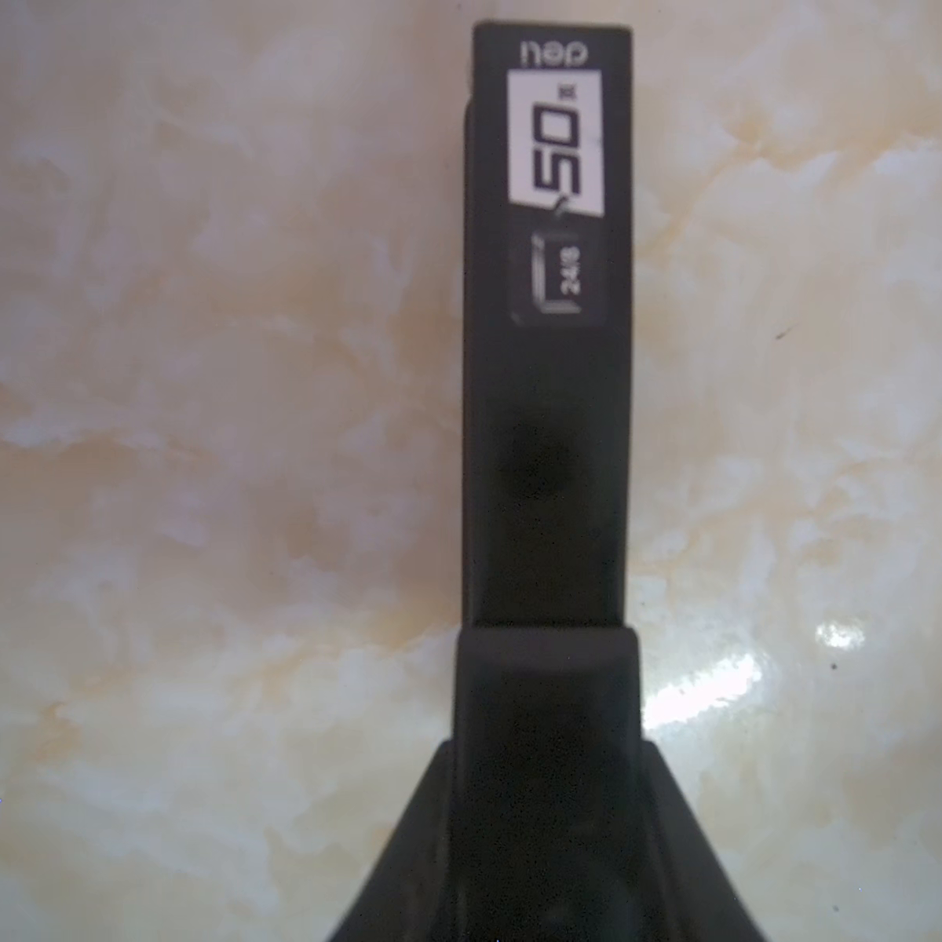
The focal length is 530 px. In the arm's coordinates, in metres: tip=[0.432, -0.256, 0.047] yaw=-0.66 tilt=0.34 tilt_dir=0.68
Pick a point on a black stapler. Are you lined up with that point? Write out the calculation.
Black stapler: pixel (549, 367)
Spot straight below the gripper: (540, 774)
Error right in the picture: about 0.001 m
Error up in the picture: about 0.066 m
Picture right, in the arm's axes = (cos(yaw), sin(yaw)) = (cos(-0.66), sin(-0.66)) = (0.790, -0.613)
Picture up, in the arm's axes = (-sin(yaw), cos(yaw)) = (0.613, 0.790)
Move = error right * picture right + error up * picture up = 0.001 * (0.790, -0.613) + 0.066 * (0.613, 0.790) = (0.041, 0.052) m
New position = tip + move = (0.432, -0.256) + (0.041, 0.052) = (0.473, -0.204) m
Length of the move = sqrt(0.041^2 + 0.052^2) = 0.066 m
Lined up (within 0.02 m)? 0.066 >= 0.02, so no
